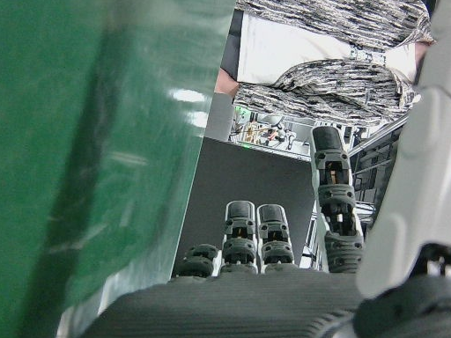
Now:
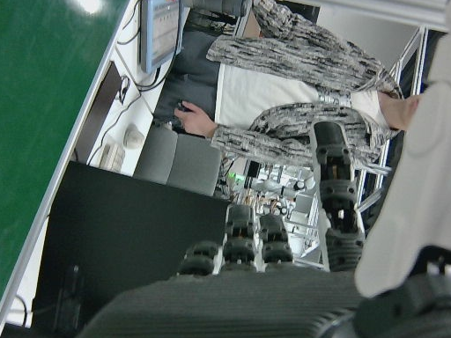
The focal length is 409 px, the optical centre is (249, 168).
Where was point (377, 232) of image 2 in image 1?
on the gripper
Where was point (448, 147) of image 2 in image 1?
moved
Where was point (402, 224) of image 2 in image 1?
on the gripper
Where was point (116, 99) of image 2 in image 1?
hidden
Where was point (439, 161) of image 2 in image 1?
moved
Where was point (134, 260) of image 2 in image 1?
[210, 230]
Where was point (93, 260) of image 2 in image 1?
hidden
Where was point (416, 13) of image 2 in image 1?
out of view
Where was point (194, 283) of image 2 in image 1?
on the gripper
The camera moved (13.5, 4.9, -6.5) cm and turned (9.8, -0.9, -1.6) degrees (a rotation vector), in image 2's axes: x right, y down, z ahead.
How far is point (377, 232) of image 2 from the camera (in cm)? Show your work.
Match in image 1: it moves with the camera, so can't triangulate
Depth by eye ≈ 10.4 cm
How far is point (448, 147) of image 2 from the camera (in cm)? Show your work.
Match in image 1: it moved, so can't triangulate
Depth by eye ≈ 9.5 cm
